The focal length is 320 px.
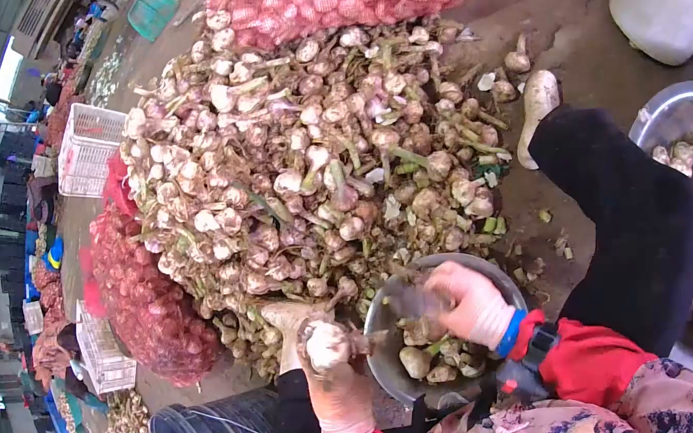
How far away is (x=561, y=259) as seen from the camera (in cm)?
56.5

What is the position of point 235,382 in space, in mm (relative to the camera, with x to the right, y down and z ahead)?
(-419, 592, 1001)

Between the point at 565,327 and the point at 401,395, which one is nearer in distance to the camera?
the point at 565,327

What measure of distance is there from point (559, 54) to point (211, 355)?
4.335 ft

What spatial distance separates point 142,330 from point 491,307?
0.963 metres

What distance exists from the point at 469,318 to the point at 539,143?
1.150ft

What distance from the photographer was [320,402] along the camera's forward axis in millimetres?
329

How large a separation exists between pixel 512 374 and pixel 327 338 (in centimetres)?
21.5

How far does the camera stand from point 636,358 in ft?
0.703

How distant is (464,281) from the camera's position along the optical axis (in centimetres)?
36.9

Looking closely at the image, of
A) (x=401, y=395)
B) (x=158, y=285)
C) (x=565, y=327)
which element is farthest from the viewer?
(x=158, y=285)

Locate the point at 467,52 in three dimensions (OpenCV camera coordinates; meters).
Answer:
(0.305, -0.438, 0.718)

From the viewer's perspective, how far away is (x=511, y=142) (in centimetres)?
65.1

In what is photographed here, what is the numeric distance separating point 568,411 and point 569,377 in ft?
0.176

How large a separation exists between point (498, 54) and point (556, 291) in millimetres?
602

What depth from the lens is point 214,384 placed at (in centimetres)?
108.6

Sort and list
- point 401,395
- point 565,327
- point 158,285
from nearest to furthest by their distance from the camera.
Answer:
point 565,327
point 401,395
point 158,285

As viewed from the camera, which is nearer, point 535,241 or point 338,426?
point 338,426

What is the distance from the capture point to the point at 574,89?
2.027 feet

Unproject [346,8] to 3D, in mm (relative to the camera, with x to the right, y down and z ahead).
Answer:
(-15, -467, 613)

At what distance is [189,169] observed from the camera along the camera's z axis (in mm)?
586

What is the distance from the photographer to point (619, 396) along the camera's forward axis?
0.198 metres
